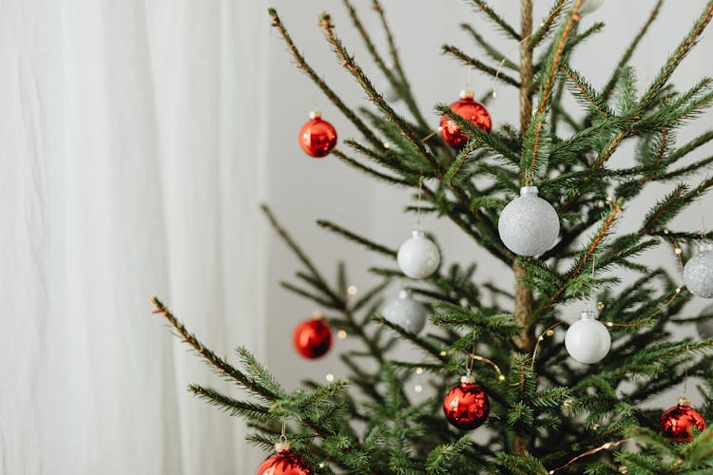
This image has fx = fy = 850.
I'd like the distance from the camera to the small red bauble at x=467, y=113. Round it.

approximately 1.2 metres

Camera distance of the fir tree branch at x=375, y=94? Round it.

approximately 1.0 metres

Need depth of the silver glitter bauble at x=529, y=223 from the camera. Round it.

approximately 1.0 metres

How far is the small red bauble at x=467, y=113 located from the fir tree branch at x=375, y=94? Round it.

approximately 0.2 metres

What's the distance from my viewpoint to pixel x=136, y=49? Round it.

approximately 1.3 metres

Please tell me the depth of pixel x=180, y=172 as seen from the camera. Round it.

approximately 1.4 metres

